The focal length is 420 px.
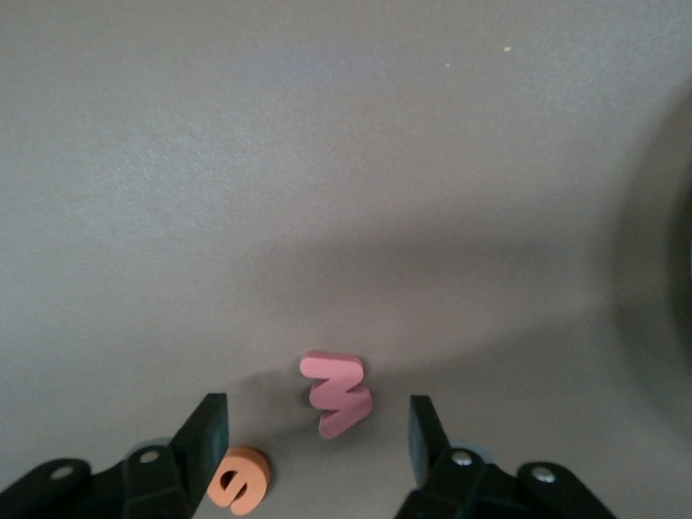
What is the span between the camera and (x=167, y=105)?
0.166 metres

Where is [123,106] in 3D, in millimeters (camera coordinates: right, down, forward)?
(-90, -62, 166)

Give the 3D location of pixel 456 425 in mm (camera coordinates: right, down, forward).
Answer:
(46, 70, 179)

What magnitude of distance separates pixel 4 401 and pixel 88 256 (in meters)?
0.075

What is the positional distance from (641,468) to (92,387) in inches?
9.45

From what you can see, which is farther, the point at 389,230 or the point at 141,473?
the point at 389,230

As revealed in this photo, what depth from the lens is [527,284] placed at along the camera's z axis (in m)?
0.171

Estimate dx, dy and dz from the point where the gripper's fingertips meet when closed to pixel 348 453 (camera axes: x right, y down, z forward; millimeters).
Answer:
(11, 24, 17)

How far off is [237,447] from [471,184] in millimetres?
149

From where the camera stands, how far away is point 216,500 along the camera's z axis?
177 millimetres

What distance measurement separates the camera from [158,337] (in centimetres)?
17.6

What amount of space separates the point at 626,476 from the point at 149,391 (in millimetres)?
209

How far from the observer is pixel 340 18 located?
162 millimetres

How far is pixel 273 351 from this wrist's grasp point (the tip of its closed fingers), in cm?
3.3

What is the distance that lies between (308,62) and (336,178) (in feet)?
0.153

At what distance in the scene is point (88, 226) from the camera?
17.2cm

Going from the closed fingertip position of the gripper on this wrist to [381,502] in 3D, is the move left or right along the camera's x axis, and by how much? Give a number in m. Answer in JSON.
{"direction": "right", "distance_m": 0.025}

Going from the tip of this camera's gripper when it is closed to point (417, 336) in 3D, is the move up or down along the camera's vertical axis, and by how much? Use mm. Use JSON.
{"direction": "up", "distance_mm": 28}

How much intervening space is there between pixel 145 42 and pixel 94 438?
0.168 meters

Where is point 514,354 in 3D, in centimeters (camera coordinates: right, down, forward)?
(6.9, 3.9, 17.5)

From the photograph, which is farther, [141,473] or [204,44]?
[204,44]

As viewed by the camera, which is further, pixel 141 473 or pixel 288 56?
pixel 288 56

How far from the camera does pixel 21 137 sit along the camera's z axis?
16.8 cm

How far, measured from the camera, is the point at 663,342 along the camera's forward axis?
0.172 meters

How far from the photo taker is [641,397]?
0.175 metres
